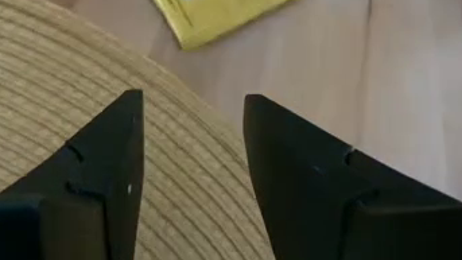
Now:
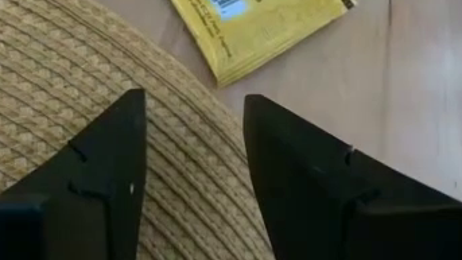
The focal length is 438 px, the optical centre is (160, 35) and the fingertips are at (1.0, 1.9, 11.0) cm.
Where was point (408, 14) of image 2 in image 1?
[389, 12]
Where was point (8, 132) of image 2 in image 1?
[31, 129]
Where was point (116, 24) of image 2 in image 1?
[113, 43]
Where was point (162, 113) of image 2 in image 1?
[153, 111]
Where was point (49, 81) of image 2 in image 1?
[61, 88]
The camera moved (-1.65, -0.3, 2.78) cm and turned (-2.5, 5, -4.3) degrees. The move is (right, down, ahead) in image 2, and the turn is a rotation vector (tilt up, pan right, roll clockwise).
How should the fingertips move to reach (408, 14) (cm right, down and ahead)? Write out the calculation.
In image 1: (389, 12)
Lens distortion: small
Corrected for the turn = (389, 12) rotated by (2.5, -5, 4.3) degrees = (345, 9)
Disparity in x = 345 − 408 = -63 px
Pixels from centre = 345 − 160 = 185 px
Depth = (focal length × move right − pixels from centre × move ahead) / disparity = (438 × (-1.65) − 185 × 2.78) / (-63) = (-722.7 − 514.3) / (-63) = -1237 / (-63) = 19.6 cm
Right of the camera ≈ 11.2 cm
Down from the camera ≈ -1.0 cm
Offset = (right, down, depth) − fingertips = (11.2, -1.0, 19.6) − (1.0, 1.9, 11.0) = (10.2, -2.9, 8.6) cm
Between the fingers? no
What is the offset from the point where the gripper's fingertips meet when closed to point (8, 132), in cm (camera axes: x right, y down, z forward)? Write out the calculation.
In image 1: (31, 129)
Lens distortion: small
Corrected for the turn = (31, 129) rotated by (2.5, -5, 4.3) degrees = (-17, 100)
Disparity in y = 100 − 132 = -32 px
Pixels from centre = 100 − 35 = 65 px
Depth = (focal length × move down − pixels from centre × move ahead) / disparity = (438 × (-0.3) − 65 × 2.78) / (-32) = (-131.4 − 180.7) / (-32) = -312.1 / (-32) = 9.8 cm
Right of the camera = (x − centre x) × depth / focal length = (8 − 160) × 9.8 / 438 = -3.4 cm
Down from the camera = (y − centre y) × depth / focal length = (132 − 35) × 9.8 / 438 = 2.2 cm
Offset = (right, down, depth) − fingertips = (-3.4, 2.2, 9.8) − (1.0, 1.9, 11.0) = (-4.4, 0.3, -1.2) cm
Between the fingers? maybe
